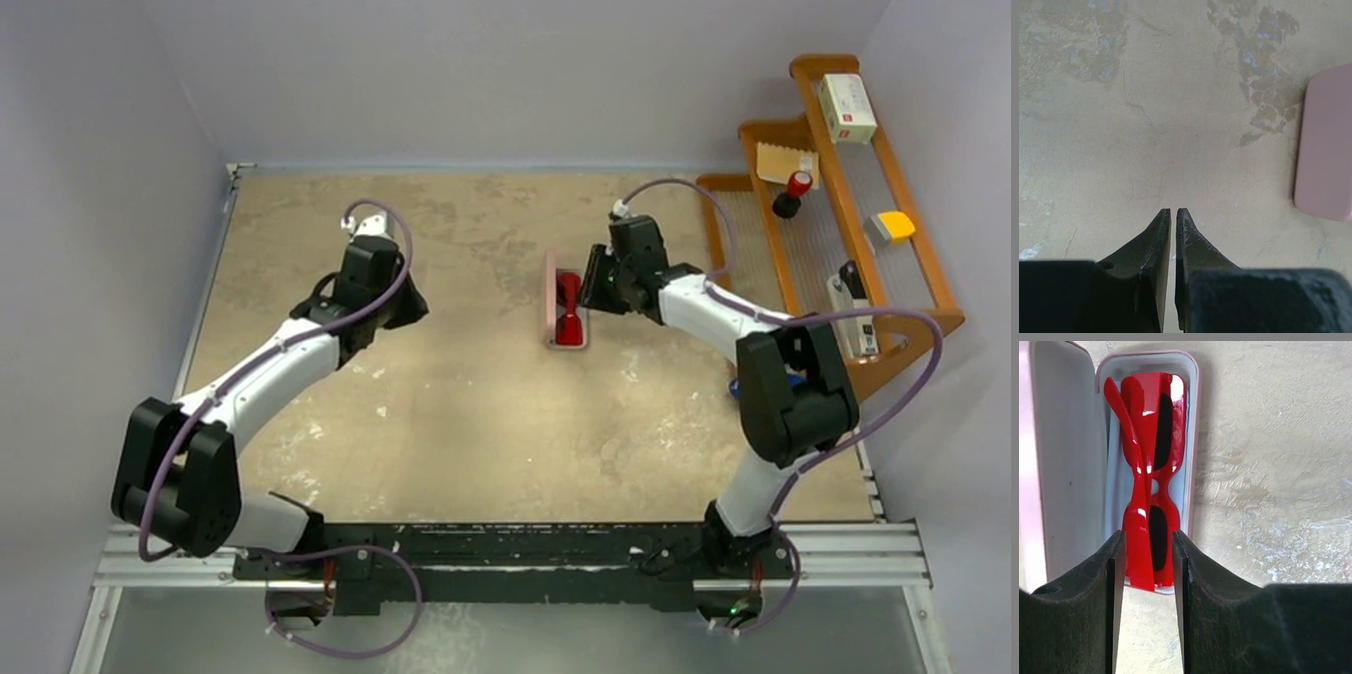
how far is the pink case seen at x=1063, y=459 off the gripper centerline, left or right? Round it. 2 inches to the left
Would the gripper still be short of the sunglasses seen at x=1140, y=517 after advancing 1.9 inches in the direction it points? no
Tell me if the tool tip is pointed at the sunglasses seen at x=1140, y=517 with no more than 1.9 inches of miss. yes
